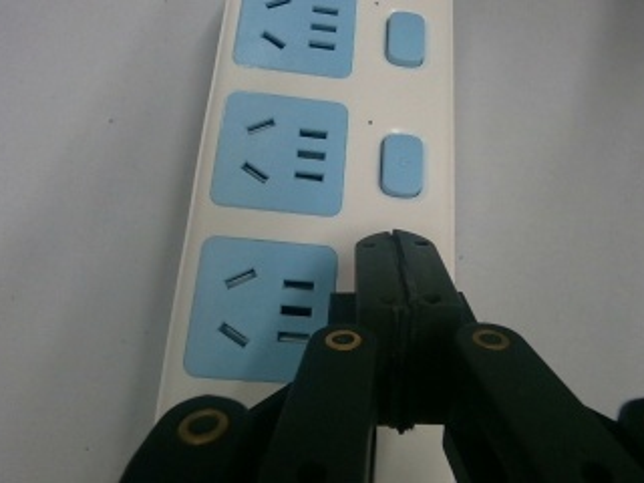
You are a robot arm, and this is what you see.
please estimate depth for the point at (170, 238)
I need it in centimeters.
14 centimeters.
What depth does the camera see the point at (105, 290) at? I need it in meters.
0.14 meters.
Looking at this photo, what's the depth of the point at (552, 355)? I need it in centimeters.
14 centimeters.
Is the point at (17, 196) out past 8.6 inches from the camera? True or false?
False.
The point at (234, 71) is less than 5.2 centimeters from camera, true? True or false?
False.
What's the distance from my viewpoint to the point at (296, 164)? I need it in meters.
0.12 meters.
